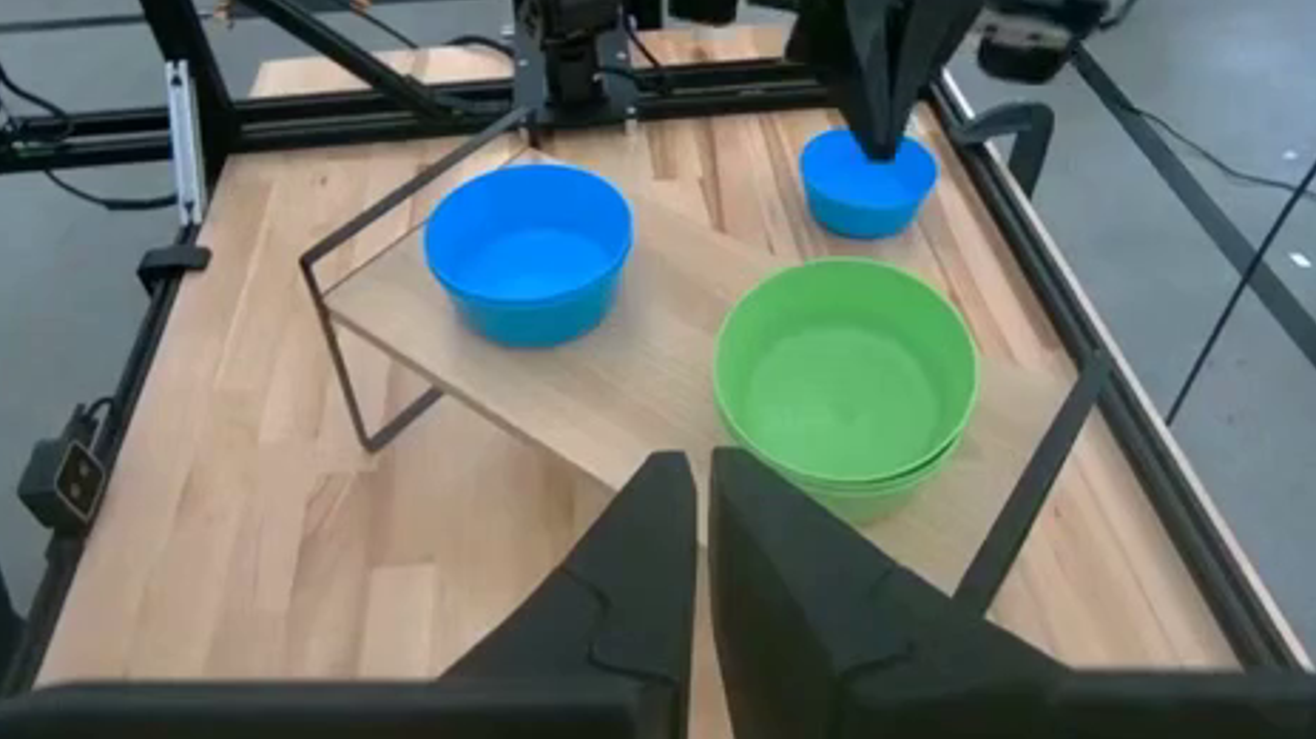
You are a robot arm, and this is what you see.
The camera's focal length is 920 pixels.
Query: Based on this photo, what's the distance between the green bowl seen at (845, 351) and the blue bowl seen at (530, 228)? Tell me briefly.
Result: About 21.6 cm.
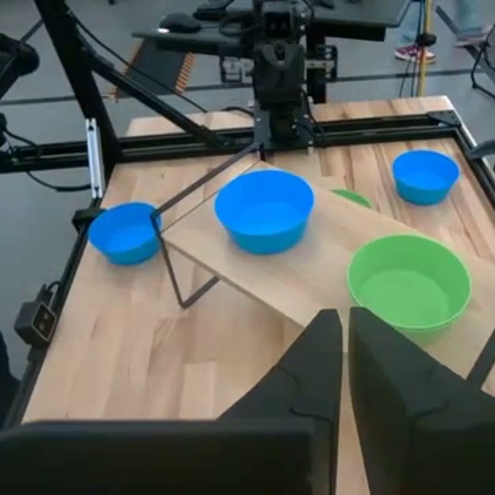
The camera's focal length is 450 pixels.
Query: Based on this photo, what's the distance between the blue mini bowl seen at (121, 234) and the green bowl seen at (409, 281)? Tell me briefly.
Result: About 52.0 cm.
